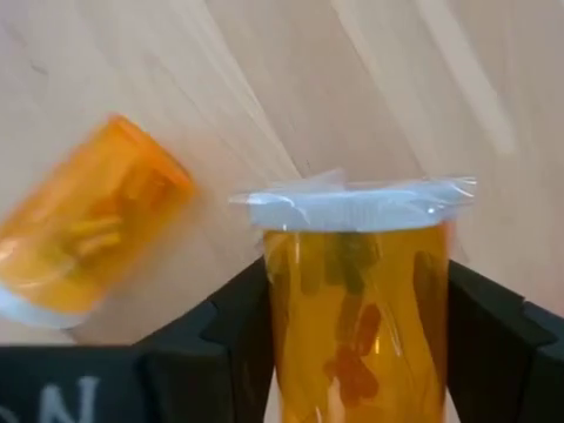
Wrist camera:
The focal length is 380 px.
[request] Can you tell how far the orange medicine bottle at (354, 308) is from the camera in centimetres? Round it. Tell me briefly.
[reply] Around 7 centimeters.
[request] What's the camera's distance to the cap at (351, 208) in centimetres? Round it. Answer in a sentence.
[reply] Its depth is about 7 centimeters.
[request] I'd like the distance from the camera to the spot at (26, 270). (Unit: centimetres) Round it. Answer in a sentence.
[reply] The spot at (26, 270) sits about 13 centimeters away.
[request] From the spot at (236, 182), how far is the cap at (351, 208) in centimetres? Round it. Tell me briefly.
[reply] Straight line: 10 centimeters.
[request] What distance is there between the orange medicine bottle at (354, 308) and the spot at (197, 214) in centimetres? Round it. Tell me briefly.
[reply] Approximately 10 centimeters.
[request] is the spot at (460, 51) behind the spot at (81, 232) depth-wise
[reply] yes
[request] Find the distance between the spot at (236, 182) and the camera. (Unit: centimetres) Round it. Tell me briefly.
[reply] About 16 centimeters from the camera.
